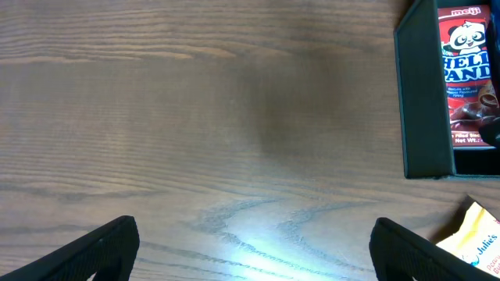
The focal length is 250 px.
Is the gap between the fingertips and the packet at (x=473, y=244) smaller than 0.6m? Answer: Yes
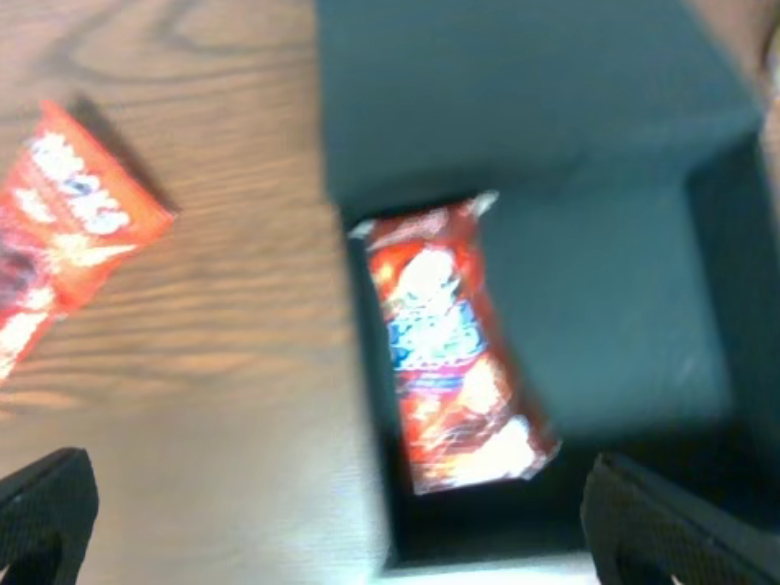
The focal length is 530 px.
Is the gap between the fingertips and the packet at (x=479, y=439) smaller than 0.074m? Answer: No
